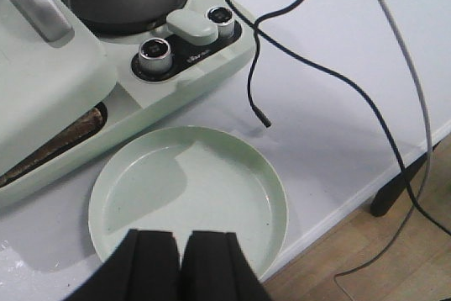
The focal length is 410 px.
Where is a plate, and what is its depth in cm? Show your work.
Location: (179, 181)
Opposite edges: (93, 187), (286, 208)
Span in pixels = √((286 − 93)² + (208 − 187)²) = 194 px
Real span ≈ 18.3 cm
Distance = focal length × real span / span in pixels = 410 × 18.3 / 194 = 38.7 cm
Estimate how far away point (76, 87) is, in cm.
32.6
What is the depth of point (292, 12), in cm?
54.8
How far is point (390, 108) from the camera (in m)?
0.466
